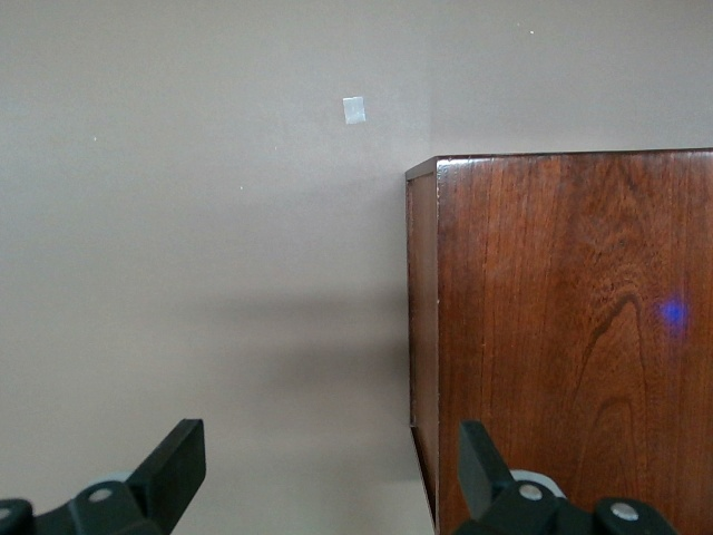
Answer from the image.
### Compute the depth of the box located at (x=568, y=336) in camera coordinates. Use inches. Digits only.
13.9

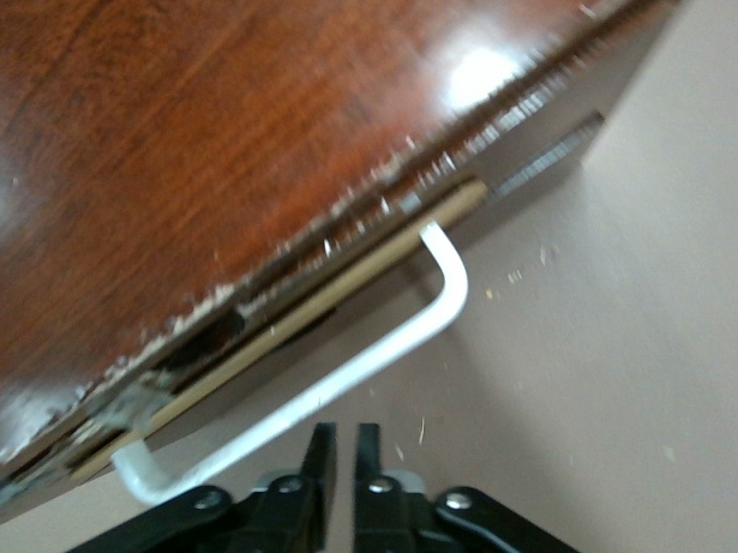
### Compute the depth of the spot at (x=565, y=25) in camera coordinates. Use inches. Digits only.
4.0

